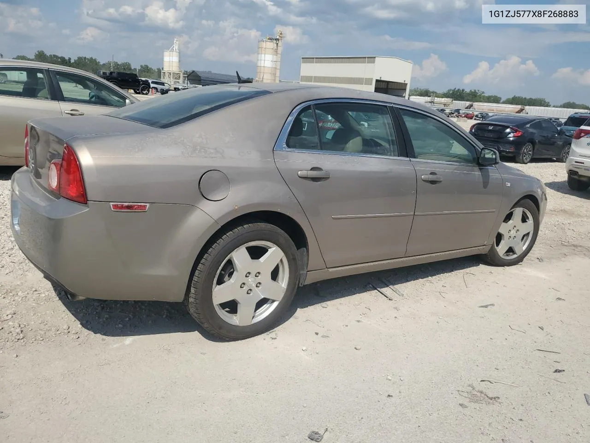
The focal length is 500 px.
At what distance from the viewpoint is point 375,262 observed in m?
4.03

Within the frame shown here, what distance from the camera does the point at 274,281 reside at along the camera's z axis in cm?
343

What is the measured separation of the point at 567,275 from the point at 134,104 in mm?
4635

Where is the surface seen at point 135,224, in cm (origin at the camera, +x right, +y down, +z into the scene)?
(-89, 2, 279)

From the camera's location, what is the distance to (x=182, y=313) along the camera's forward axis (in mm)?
3674

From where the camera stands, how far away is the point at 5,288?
12.1 ft

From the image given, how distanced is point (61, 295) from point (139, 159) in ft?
4.99

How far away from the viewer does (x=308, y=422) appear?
2.62 m

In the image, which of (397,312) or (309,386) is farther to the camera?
(397,312)

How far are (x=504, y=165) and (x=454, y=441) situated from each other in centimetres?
331

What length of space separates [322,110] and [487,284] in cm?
250

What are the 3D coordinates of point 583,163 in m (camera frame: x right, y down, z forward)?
(5.52, -1.11, 9.53)

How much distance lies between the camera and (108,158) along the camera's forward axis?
8.86 ft

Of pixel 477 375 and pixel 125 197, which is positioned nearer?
pixel 125 197

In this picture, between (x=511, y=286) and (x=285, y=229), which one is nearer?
(x=285, y=229)

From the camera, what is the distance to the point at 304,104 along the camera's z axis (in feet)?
11.6

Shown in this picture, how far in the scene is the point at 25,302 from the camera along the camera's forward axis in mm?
3539

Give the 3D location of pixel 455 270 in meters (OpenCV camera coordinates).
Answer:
(1.66, 0.50, 5.15)

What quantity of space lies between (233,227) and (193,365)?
87 centimetres

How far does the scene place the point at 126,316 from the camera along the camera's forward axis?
138 inches

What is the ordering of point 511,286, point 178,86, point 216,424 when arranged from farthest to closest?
point 178,86, point 511,286, point 216,424

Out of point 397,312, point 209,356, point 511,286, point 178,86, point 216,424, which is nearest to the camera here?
point 216,424

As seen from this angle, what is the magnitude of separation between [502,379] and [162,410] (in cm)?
210
